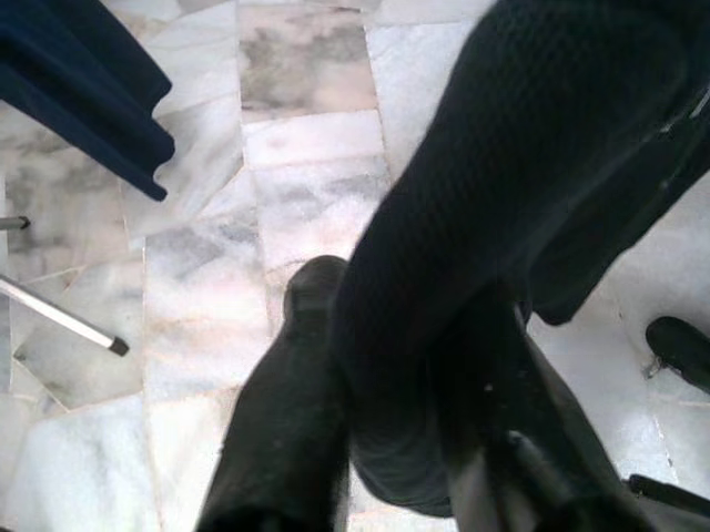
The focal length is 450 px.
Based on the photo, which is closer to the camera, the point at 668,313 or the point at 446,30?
the point at 668,313

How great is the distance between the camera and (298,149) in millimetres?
918

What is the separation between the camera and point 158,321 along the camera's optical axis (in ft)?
2.835

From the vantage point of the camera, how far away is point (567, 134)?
62 mm

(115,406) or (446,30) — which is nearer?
(115,406)

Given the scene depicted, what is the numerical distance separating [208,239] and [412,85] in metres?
0.519

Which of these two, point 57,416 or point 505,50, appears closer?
point 505,50

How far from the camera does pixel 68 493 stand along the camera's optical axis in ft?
2.601

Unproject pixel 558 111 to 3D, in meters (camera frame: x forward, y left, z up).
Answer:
(0.061, -0.028, 0.021)

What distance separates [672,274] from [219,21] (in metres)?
1.107

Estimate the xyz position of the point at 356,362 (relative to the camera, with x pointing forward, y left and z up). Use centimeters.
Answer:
(6.4, 0.0, -1.4)

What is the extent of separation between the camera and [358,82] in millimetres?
936

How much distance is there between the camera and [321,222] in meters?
0.857

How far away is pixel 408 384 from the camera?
0.067 m

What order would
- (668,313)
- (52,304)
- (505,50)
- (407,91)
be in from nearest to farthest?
1. (505,50)
2. (668,313)
3. (52,304)
4. (407,91)

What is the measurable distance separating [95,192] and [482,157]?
1129 millimetres

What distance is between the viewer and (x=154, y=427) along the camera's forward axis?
797 mm

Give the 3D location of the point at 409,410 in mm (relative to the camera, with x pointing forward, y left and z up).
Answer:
(71, -9, -23)

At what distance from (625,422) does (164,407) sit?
75.3cm

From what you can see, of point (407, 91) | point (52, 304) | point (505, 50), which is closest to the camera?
point (505, 50)

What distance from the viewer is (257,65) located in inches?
39.83

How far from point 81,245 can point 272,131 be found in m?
0.487

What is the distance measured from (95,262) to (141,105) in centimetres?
35.2
